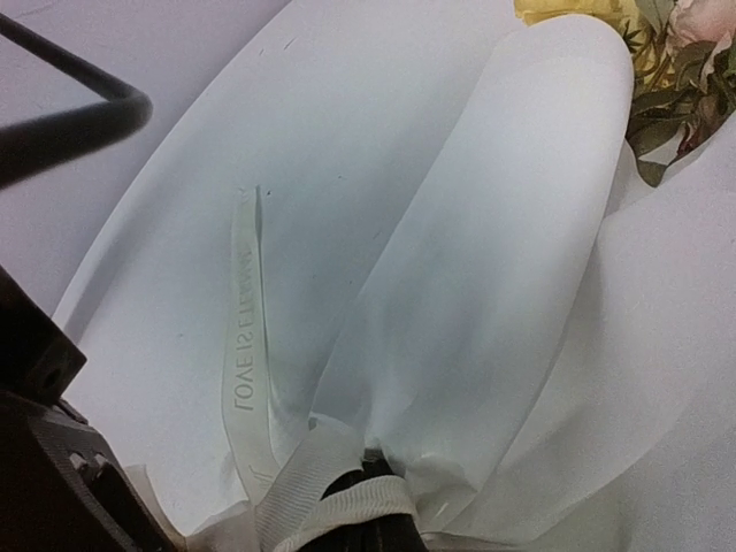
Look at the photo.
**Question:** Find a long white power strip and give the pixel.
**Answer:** I don't see a long white power strip.

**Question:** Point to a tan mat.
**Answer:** I can't answer that: there isn't a tan mat in the photo.

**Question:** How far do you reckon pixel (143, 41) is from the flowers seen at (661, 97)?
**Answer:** Roughly 59.3 centimetres in a straight line.

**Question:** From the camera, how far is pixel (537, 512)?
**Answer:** I'd estimate 11.3 centimetres.

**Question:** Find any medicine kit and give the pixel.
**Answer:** The camera can't see the medicine kit from here.

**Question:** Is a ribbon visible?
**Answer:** yes

